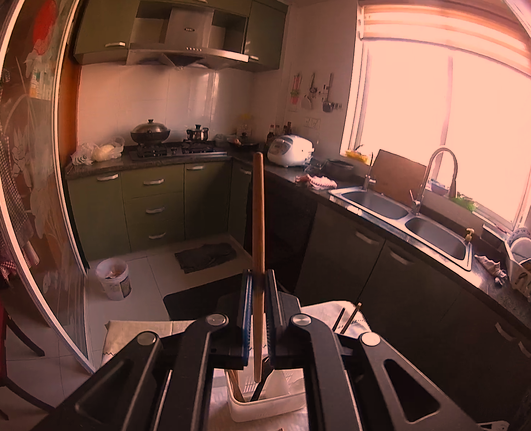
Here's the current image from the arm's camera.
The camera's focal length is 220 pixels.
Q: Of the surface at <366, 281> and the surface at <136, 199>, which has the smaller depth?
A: the surface at <366, 281>
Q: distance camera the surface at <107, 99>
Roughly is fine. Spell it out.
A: one hundred thirty-one centimetres
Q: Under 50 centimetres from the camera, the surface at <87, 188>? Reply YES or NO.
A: NO
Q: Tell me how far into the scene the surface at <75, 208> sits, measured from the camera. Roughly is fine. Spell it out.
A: one hundred nine centimetres
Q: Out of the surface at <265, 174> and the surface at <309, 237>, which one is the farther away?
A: the surface at <265, 174>
